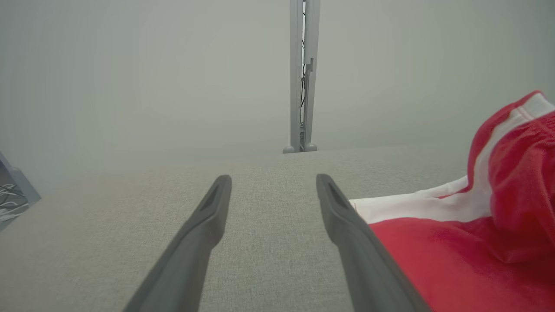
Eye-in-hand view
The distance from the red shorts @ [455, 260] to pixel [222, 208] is 21.3 centimetres.
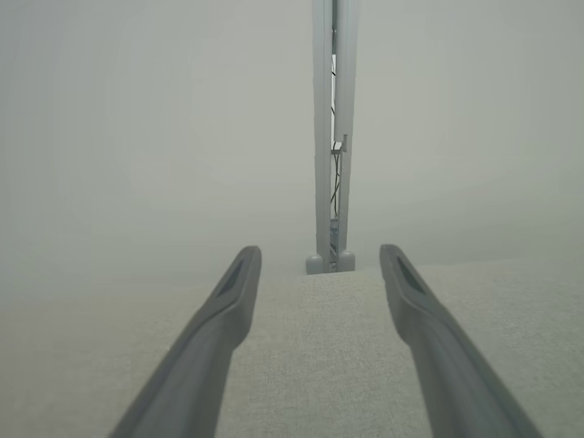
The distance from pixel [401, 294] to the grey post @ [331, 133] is 57.5 centimetres.
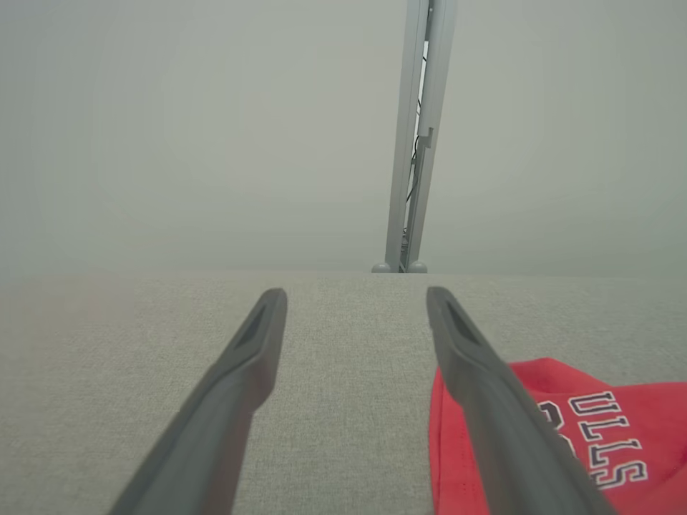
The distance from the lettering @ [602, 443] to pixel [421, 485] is 9.6 centimetres.
